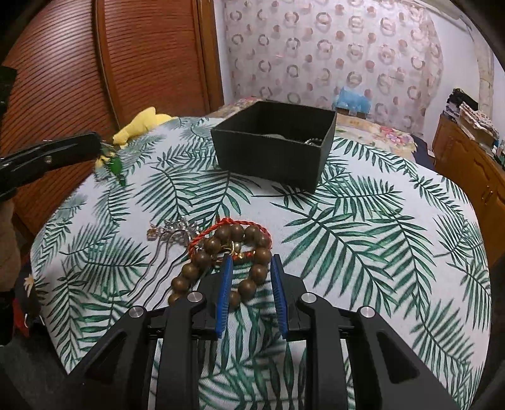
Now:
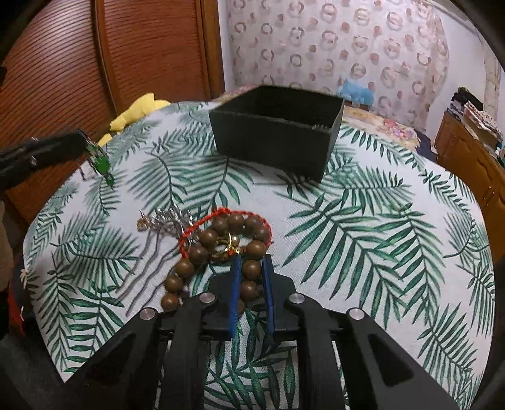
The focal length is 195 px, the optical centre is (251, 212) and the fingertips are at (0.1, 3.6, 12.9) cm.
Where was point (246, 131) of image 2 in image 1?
[245, 148]
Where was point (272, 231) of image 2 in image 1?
[271, 238]
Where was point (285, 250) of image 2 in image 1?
[282, 255]
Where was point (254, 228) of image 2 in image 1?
[254, 236]
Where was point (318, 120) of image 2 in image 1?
[312, 134]
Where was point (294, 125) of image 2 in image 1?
[289, 140]
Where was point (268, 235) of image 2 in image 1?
[269, 242]
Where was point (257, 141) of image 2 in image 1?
[255, 157]
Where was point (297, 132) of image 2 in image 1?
[292, 148]
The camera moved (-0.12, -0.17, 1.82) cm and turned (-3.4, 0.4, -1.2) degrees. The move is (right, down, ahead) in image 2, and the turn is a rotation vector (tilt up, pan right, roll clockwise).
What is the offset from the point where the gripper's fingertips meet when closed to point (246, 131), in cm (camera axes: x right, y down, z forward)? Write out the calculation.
In image 1: (245, 148)
Lens distortion: small
With the camera's turn undone = (245, 148) rotated by (3.4, -0.4, 1.2) degrees = (245, 135)
Shift in y = 135 - 131 = 4 px, too small to triangulate
Estimated depth ~ 18.3 cm
Right of the camera ~ -0.5 cm
Down from the camera ~ -8.1 cm
From the fingertips = (right, down, depth) - fingertips = (-0.5, -8.1, 18.3) - (0.1, 3.6, 12.9) = (-0.6, -11.7, 5.4) cm
Between the fingers? no
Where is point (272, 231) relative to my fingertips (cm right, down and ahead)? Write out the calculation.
In image 1: (271, 238)
Lens distortion: small
With the camera's turn undone = (271, 238) rotated by (3.4, -0.4, 1.2) degrees = (269, 227)
Shift in y = 227 - 231 = -4 px, too small to triangulate
Estimated depth ~ 15.2 cm
Right of the camera = (x - centre x) * depth / focal length = (272 - 251) * 15.2 / 195 = 1.6 cm
Down from the camera = (y - centre y) * depth / focal length = (231 - 212) * 15.2 / 195 = 1.5 cm
From the fingertips = (right, down, depth) - fingertips = (1.6, 1.5, 15.2) - (0.1, 3.6, 12.9) = (1.5, -2.1, 2.3) cm
Between the fingers? no
